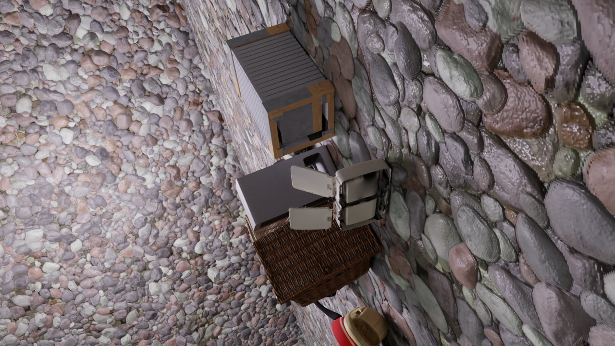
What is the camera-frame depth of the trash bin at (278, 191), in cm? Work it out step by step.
Edge pixels: (243, 206), (336, 167)
Real size across the view: about 24.4 cm
Size in the image = sqrt((336 - 243)^2 + (206 - 167)^2) = 101 px
Focal length: about 440 px
Depth = focal length * real size / size in the image = 440 * 24.4 / 101 = 106.3 cm
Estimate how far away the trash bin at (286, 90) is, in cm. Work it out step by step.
Edge pixels: (254, 31), (314, 144)
Real size across the view: about 28.0 cm
Size in the image = sqrt((314 - 254)^2 + (144 - 31)^2) = 128 px
Depth = focal length * real size / size in the image = 440 * 28.0 / 128 = 96.2 cm
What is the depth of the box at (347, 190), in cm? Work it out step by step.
Edge pixels: (288, 208), (388, 201)
Real size across the view: about 18.0 cm
Size in the image = sqrt((388 - 288)^2 + (208 - 201)^2) = 100 px
Depth = focal length * real size / size in the image = 440 * 18.0 / 100 = 79.2 cm
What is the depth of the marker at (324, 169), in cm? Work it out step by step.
Edge pixels: (317, 147), (328, 197)
Real size across the view: about 13.6 cm
Size in the image = sqrt((328 - 317)^2 + (197 - 147)^2) = 51 px
Depth = focal length * real size / size in the image = 440 * 13.6 / 51 = 117.3 cm
